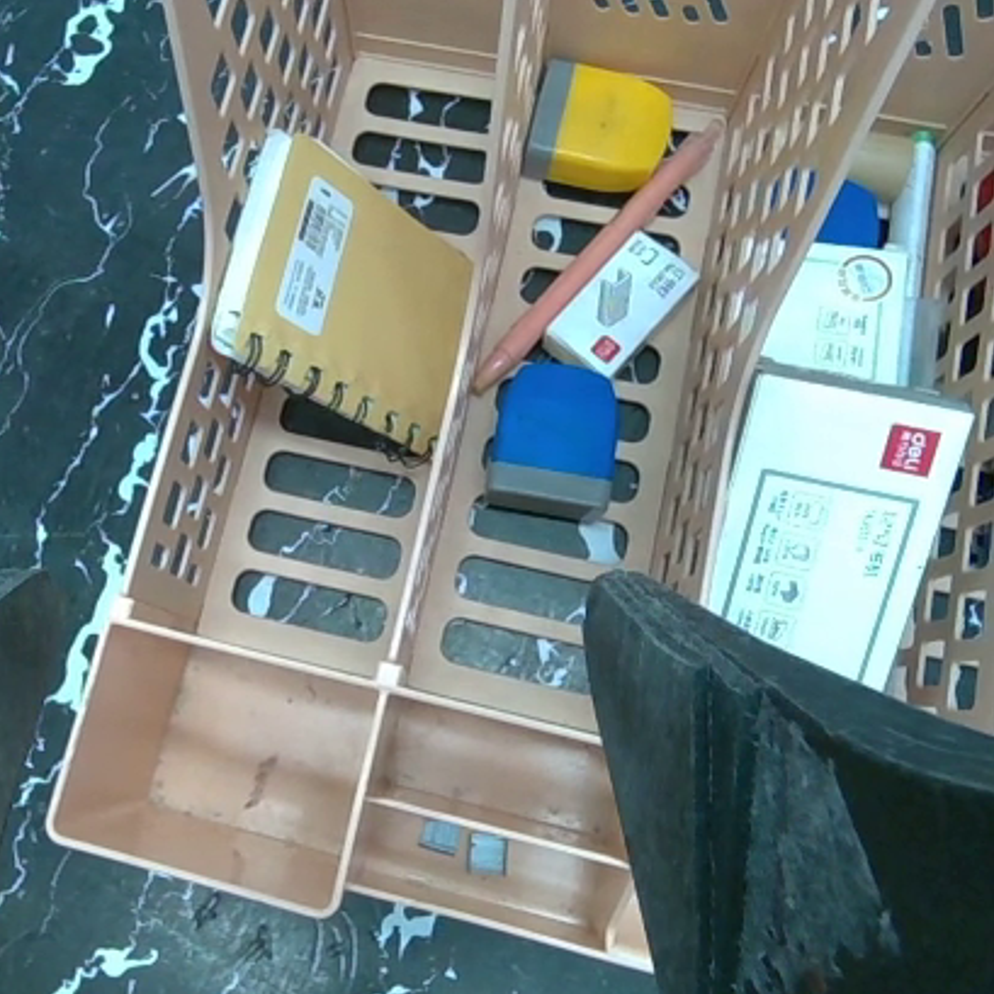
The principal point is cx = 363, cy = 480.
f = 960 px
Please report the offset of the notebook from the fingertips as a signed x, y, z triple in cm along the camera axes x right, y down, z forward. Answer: (0.1, -7.7, 17.1)
